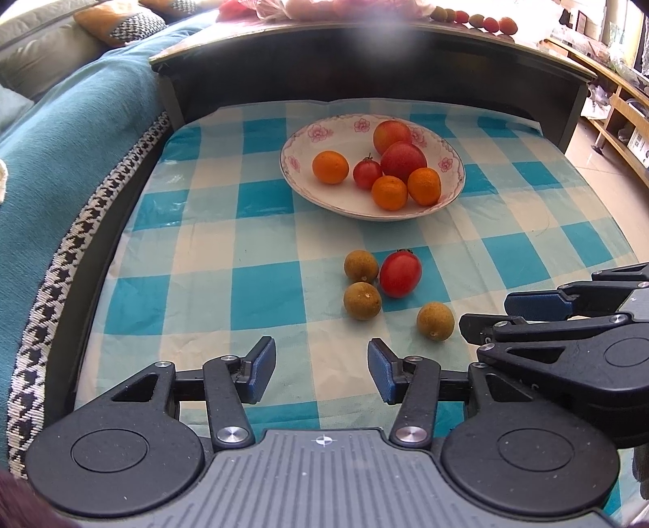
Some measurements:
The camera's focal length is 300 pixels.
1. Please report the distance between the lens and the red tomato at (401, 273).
The z-distance from the camera to the red tomato at (401, 273) is 21.4 centimetres.
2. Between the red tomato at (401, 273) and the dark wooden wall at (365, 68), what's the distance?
A string stretched from the red tomato at (401, 273) to the dark wooden wall at (365, 68) would measure 27.3 centimetres.
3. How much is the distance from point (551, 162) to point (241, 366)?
The Euclidean distance from point (551, 162) to point (241, 366) measures 45.2 centimetres.
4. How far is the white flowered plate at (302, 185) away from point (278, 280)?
The Euclidean distance from the white flowered plate at (302, 185) to point (278, 280) measures 9.6 centimetres.
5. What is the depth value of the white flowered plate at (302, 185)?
The white flowered plate at (302, 185) lies at roughly 27.4 centimetres from the camera.
